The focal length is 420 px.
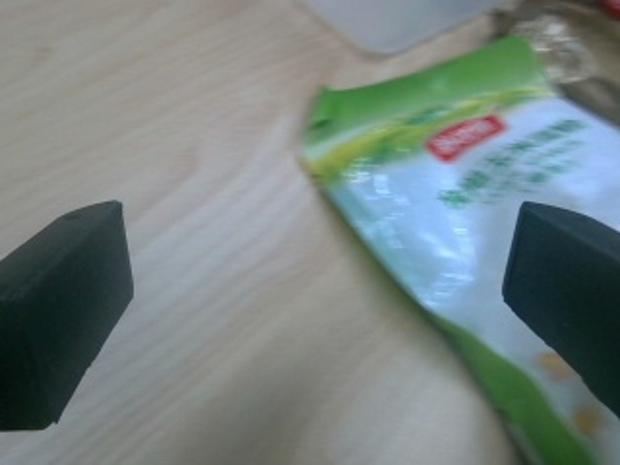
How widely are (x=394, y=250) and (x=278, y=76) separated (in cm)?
12.1

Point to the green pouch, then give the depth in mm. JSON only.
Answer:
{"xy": [498, 223], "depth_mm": 178}

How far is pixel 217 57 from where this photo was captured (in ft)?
0.751

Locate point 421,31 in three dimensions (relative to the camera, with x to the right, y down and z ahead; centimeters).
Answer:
(7.4, -13.5, 28.4)

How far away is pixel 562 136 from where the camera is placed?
200 millimetres

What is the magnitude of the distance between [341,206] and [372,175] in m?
0.021

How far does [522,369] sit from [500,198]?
7.0 centimetres

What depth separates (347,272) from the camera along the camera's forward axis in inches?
6.94

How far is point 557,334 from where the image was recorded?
0.265ft

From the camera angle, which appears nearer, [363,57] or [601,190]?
[601,190]

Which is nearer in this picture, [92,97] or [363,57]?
[92,97]

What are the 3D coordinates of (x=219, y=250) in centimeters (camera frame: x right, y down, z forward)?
(-3.6, 0.7, 16.8)

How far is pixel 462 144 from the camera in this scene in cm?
19.8

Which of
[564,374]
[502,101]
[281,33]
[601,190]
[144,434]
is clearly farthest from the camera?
[281,33]

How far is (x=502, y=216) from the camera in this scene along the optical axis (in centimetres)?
17.9

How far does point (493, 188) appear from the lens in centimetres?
18.5

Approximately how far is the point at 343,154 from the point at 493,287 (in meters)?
0.086

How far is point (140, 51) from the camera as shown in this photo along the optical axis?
218 millimetres
